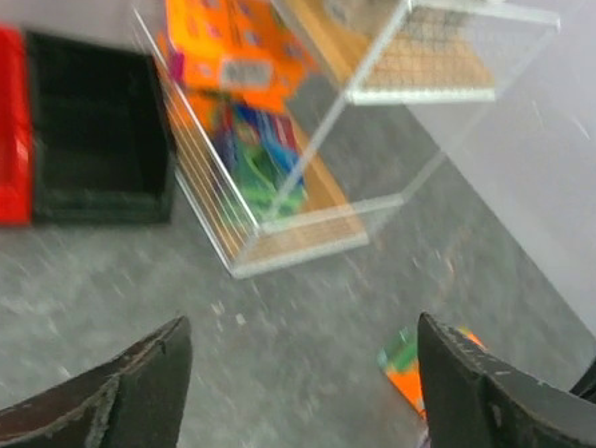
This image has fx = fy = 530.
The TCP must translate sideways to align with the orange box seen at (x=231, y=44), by seventy millimetres to the left.
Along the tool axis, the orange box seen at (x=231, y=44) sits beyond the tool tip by three hundred ninety-eight millimetres.
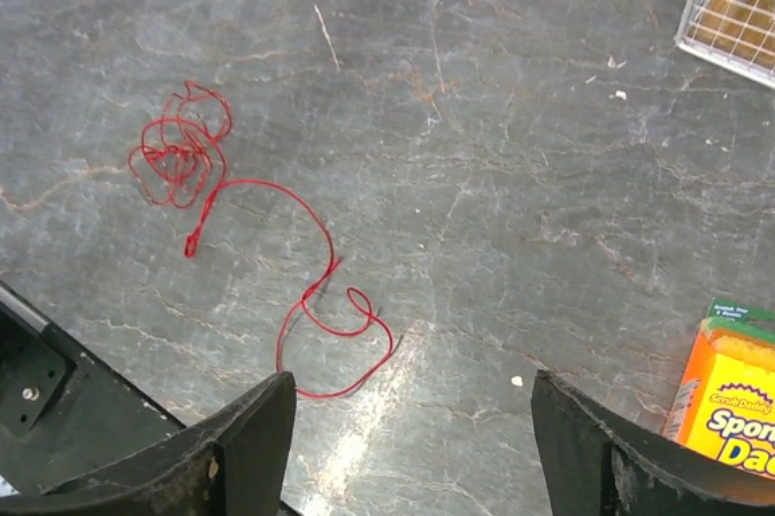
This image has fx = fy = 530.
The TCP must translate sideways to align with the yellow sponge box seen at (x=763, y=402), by one hundred fifty-eight millimetres to the right.
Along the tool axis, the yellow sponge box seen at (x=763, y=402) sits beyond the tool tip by thirty-nine millimetres.
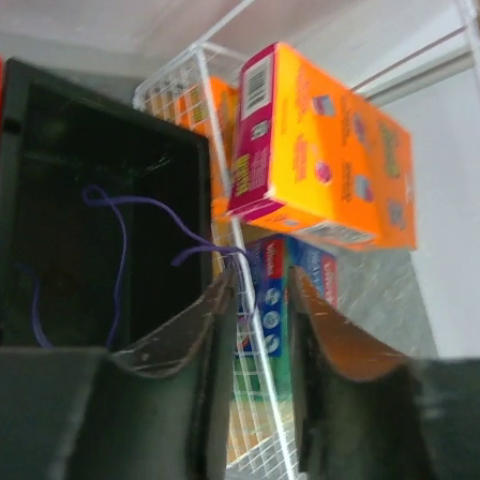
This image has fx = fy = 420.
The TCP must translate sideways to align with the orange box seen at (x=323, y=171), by thirty-seven millimetres to the right.
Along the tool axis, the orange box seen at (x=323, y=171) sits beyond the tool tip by one hundred seven millimetres.
